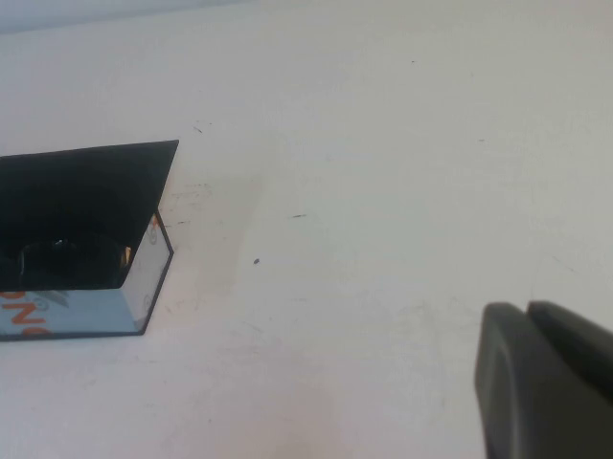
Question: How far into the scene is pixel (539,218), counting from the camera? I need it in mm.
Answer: That's 341 millimeters.

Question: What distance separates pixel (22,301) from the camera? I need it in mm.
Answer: That's 308 millimeters.

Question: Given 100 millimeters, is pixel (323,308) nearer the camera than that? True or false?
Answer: false

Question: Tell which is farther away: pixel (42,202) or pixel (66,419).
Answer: It would be pixel (42,202).

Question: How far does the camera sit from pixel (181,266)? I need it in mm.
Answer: 351 millimeters.

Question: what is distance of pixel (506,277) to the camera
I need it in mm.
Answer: Estimated at 309 millimeters.

